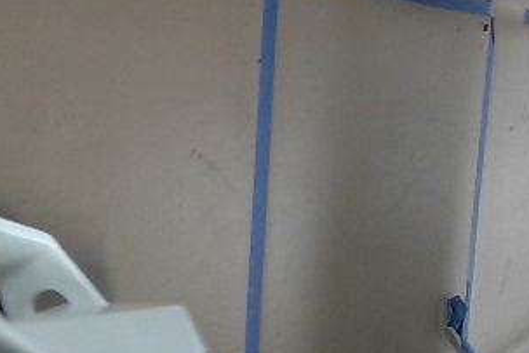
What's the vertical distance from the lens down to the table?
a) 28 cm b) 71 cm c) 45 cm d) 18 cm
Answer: d
